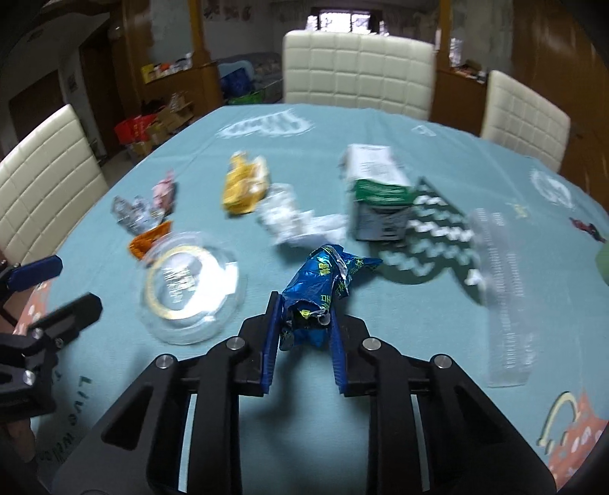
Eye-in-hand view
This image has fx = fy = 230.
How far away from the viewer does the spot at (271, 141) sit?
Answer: About 12.3 in from the camera.
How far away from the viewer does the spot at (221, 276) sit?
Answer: About 6.3 in from the camera.
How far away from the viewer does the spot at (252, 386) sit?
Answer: About 2.5 in from the camera.
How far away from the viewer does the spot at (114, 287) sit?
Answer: About 6.0 in from the camera.
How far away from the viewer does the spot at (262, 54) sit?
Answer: About 138.1 in from the camera.
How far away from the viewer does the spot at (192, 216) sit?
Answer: About 8.2 in from the camera.
